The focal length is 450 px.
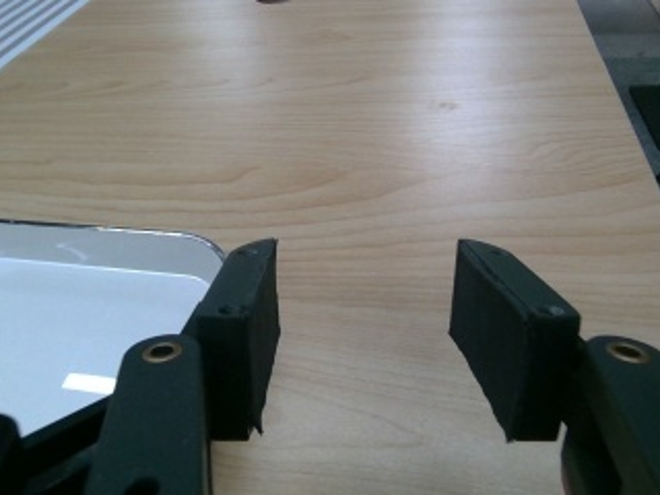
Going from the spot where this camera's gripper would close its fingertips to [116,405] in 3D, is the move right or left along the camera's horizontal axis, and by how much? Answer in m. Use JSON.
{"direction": "left", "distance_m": 0.036}

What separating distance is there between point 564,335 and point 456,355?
98mm

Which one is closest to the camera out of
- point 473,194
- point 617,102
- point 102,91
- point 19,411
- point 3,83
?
point 19,411

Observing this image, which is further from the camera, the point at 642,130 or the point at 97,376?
the point at 642,130

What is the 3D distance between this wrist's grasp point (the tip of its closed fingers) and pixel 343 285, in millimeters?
78

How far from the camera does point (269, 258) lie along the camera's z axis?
0.09 m

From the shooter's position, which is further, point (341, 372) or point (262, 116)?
point (262, 116)

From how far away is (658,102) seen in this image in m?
1.28

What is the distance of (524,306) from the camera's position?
72 mm

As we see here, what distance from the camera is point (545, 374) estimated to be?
2.83 inches

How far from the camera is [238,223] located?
0.726ft

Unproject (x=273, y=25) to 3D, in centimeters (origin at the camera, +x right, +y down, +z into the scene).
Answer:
(-4.7, -18.6, 37.4)

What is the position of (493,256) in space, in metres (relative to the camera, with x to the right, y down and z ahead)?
(0.033, 0.002, 0.092)

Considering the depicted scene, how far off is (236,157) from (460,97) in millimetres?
140

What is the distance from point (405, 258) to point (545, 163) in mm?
94

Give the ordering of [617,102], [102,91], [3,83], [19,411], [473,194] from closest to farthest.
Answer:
[19,411], [473,194], [617,102], [102,91], [3,83]

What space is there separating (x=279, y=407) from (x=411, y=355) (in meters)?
0.05

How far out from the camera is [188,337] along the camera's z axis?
71 mm

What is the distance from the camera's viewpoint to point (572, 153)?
0.748 ft

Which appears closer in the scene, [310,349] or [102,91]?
[310,349]

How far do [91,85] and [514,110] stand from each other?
0.30 meters

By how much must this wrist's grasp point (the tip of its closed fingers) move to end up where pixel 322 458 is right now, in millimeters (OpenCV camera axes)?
(-11, 62, 33)

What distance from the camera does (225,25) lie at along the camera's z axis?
38.5 centimetres

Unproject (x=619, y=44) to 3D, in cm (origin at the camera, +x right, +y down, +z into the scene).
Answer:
(103.4, -72.5, 158.7)

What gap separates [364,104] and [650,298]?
18.5cm

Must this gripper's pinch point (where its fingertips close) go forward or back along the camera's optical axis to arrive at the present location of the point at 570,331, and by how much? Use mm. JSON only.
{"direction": "back", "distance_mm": 43}

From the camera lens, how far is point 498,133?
246mm
